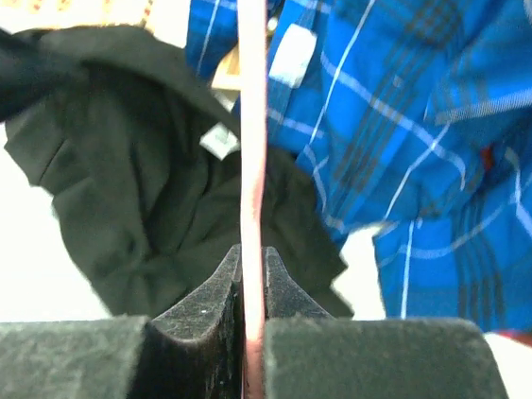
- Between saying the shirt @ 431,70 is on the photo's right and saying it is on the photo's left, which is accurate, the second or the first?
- the first
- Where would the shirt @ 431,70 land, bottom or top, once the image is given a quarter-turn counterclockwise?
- top
